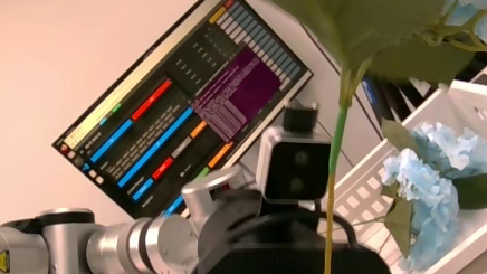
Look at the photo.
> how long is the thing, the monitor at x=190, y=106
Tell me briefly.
At its longest, the monitor at x=190, y=106 measures roughly 110 cm.
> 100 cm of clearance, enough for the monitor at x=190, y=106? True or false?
true
